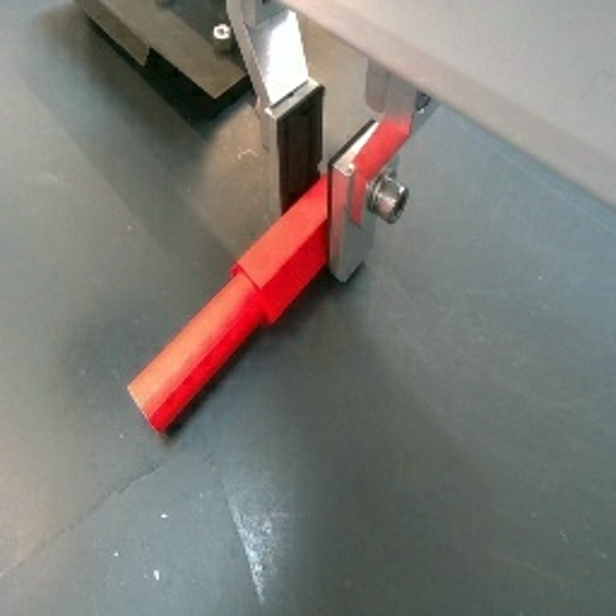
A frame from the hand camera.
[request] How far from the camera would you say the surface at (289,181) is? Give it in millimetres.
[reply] approx. 155 mm
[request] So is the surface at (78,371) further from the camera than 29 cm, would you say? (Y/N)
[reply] N
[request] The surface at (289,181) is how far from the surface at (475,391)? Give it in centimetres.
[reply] approx. 9.3 cm
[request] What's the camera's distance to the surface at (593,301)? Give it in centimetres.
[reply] approx. 14.8 cm
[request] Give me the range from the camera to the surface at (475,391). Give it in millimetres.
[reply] approx. 132 mm
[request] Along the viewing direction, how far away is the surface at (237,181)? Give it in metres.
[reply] approx. 0.168 m
